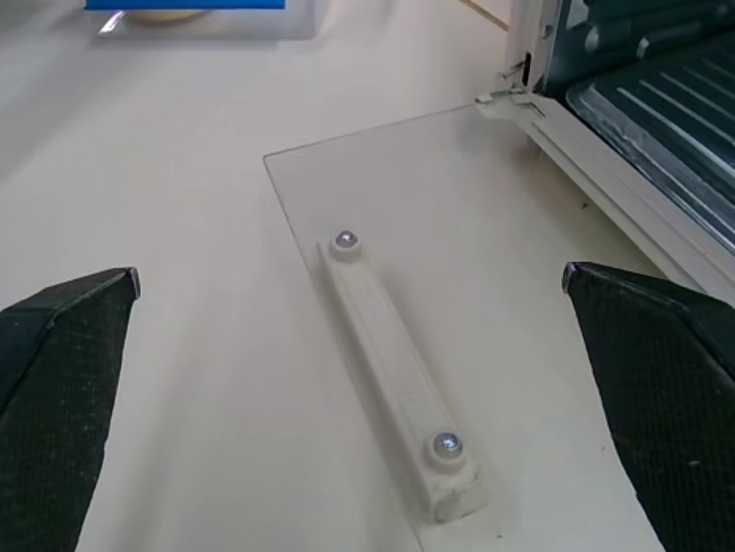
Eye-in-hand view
- How far from the camera would you say the spot at pixel column 248, row 201 is?
Options: 9 in | 13 in
- 13 in
- Let me know the depth of the spot at pixel column 355, row 496.
Options: 18 in | 9 in | 36 in
- 9 in
- Find the real distance, not the image one, between the spot at pixel column 426, row 190 and the spot at pixel column 207, row 18.
Options: 11 in | 1 in | 5 in | 2 in
- 11 in
